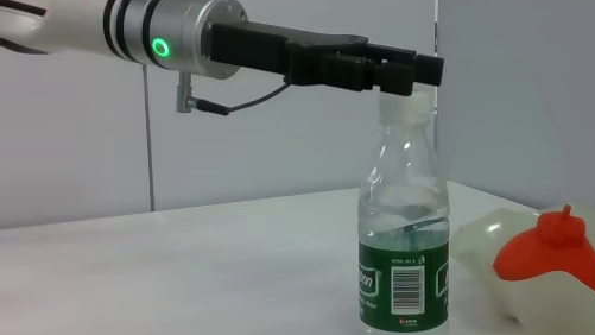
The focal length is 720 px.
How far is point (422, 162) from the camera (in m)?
0.467
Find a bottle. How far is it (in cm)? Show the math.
Position in the image: (405, 228)
Endpoints: (359, 231), (449, 231)
Apparent size = 449 − 359 = 90 px
Real size ≈ 5.9 cm
Distance = focal length × real size / apparent size = 720 × 5.9 / 90 = 47.2 cm
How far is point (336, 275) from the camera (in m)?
0.656
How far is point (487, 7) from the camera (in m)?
0.946
